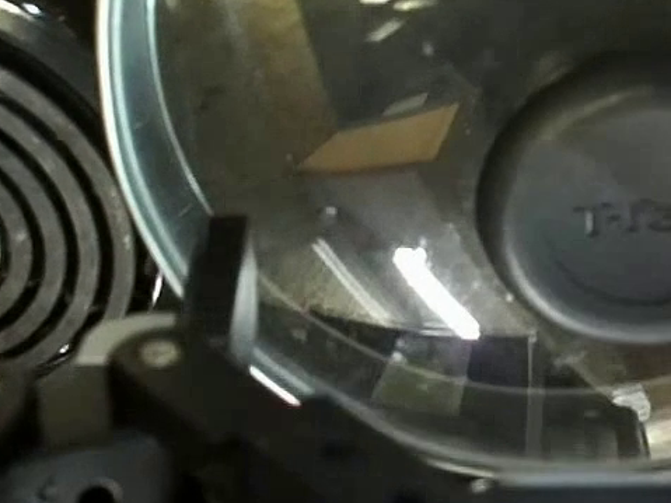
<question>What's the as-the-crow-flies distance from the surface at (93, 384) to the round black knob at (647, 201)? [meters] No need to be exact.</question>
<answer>about 0.09 meters</answer>
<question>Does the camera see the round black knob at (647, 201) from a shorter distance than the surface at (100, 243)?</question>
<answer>yes</answer>
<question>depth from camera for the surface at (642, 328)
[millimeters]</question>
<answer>about 171 millimeters</answer>
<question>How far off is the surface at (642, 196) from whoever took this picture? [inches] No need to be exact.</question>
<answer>about 6 inches</answer>
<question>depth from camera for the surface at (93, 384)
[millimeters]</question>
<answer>about 118 millimeters</answer>
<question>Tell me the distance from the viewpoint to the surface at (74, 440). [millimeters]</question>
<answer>about 114 millimeters</answer>
